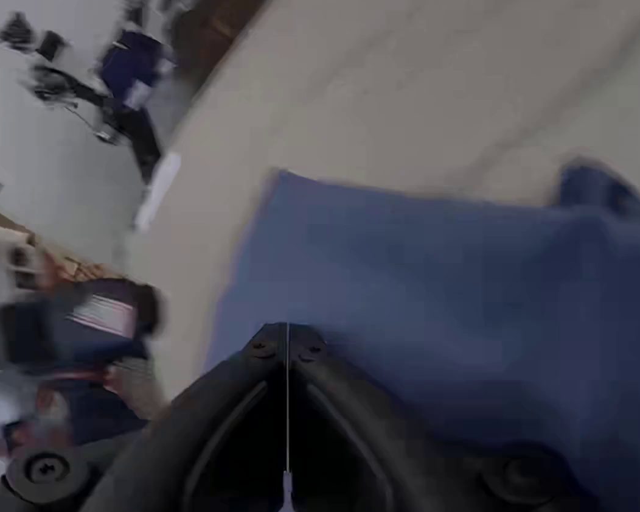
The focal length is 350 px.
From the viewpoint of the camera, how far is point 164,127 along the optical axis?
5.824ft

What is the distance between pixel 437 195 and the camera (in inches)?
6.70

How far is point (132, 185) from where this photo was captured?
6.799 ft

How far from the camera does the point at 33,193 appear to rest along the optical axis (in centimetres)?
173.9

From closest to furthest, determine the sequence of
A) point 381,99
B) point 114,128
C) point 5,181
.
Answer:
point 381,99 → point 114,128 → point 5,181

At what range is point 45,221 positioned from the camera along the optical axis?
72.74 inches

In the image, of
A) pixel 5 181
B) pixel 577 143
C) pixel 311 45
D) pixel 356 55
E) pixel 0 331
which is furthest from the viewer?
pixel 5 181

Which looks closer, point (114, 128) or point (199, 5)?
point (199, 5)

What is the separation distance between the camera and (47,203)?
5.950 feet

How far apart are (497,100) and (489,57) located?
0.038 metres

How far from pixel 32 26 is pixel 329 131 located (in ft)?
8.294

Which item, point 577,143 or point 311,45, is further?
point 311,45

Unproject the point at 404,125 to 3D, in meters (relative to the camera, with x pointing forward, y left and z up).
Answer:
(0.210, -0.056, 0.082)

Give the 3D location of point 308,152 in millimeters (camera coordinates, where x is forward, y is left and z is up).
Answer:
(290, 10, 89)

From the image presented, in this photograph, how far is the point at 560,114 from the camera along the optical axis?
0.417 ft

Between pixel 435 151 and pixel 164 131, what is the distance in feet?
6.520

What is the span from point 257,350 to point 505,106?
0.163 metres

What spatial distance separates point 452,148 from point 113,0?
2.575 meters

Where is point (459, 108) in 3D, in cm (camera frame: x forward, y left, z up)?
(17.7, -8.3, 8.1)

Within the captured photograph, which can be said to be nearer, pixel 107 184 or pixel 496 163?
pixel 496 163

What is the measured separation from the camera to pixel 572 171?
0.116 m

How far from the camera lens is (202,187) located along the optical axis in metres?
0.502

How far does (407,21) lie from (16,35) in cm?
183.0
